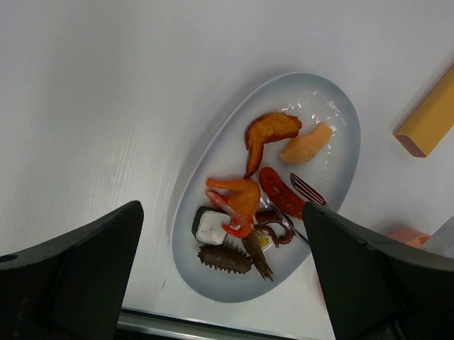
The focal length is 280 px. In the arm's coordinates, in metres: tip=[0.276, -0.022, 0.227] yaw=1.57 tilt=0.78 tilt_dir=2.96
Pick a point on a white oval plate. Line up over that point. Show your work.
White oval plate: pixel (213, 156)
Spot straight below the gripper: (197, 172)
Error right in the picture ≈ 0.020 m
Error up in the picture ≈ 0.020 m
Picture right, in the arm's axes = (cos(yaw), sin(yaw)) = (cos(1.57), sin(1.57)) = (0.001, 1.000)
Picture up, in the arm's axes = (-sin(yaw), cos(yaw)) = (-1.000, 0.001)
Move = error right * picture right + error up * picture up = 0.020 * (0.001, 1.000) + 0.020 * (-1.000, 0.001) = (-0.020, 0.020) m
Target = tip + move = (0.276, -0.022) + (-0.020, 0.020) = (0.256, -0.002) m
Distance to move = sqrt((-0.020)^2 + 0.020^2) = 0.028 m
Already lined up (within 0.02 m)? 0.028 >= 0.02, so no
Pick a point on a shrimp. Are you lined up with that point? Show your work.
Shrimp: pixel (237, 198)
Spot straight below the gripper: (197, 172)
Error right in the picture ≈ 0.050 m
Error up in the picture ≈ -0.033 m
Picture right, in the arm's axes = (cos(yaw), sin(yaw)) = (cos(1.57), sin(1.57)) = (0.001, 1.000)
Picture up, in the arm's axes = (-sin(yaw), cos(yaw)) = (-1.000, 0.001)
Move = error right * picture right + error up * picture up = 0.050 * (0.001, 1.000) + (-0.033) * (-1.000, 0.001) = (0.033, 0.050) m
Target = tip + move = (0.276, -0.022) + (0.033, 0.050) = (0.309, 0.028) m
Distance to move = sqrt(0.033^2 + 0.050^2) = 0.060 m
Lined up (within 0.02 m)? 0.060 >= 0.02, so no
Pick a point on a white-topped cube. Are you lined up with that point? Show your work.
White-topped cube: pixel (211, 228)
Spot straight below the gripper: (197, 172)
Error right in the picture ≈ 0.017 m
Error up in the picture ≈ -0.068 m
Picture right, in the arm's axes = (cos(yaw), sin(yaw)) = (cos(1.57), sin(1.57)) = (0.001, 1.000)
Picture up, in the arm's axes = (-sin(yaw), cos(yaw)) = (-1.000, 0.001)
Move = error right * picture right + error up * picture up = 0.017 * (0.001, 1.000) + (-0.068) * (-1.000, 0.001) = (0.068, 0.017) m
Target = tip + move = (0.276, -0.022) + (0.068, 0.017) = (0.344, -0.005) m
Distance to move = sqrt(0.068^2 + 0.017^2) = 0.070 m
Lined up (within 0.02 m)? 0.070 >= 0.02, so no
